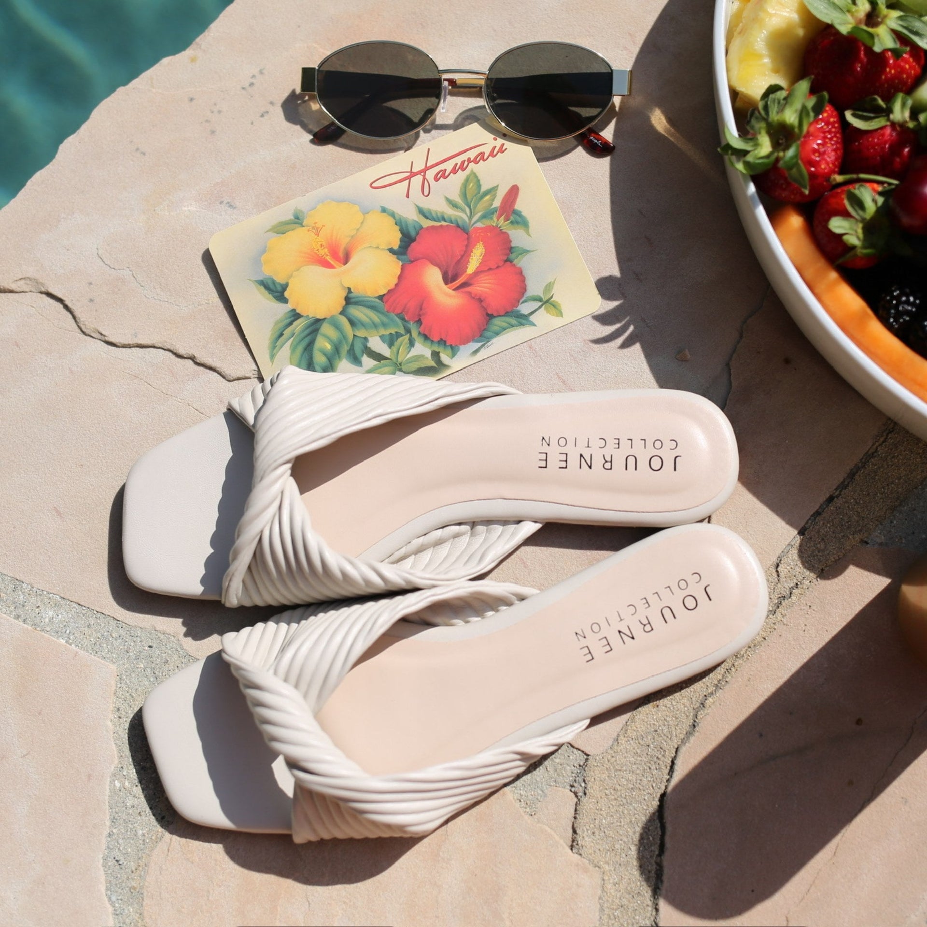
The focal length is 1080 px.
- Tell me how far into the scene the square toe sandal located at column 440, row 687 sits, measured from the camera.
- Its depth is about 41.4 centimetres.
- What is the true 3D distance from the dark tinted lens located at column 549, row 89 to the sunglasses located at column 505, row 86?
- Straight line: 1.9 centimetres.
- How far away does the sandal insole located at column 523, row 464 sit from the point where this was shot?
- Roughly 42.9 centimetres from the viewpoint.
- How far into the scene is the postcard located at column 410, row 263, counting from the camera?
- Approximately 45.4 centimetres.
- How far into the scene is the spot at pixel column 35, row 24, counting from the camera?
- Approximately 51.6 centimetres.
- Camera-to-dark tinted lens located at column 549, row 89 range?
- 45.9 centimetres from the camera.
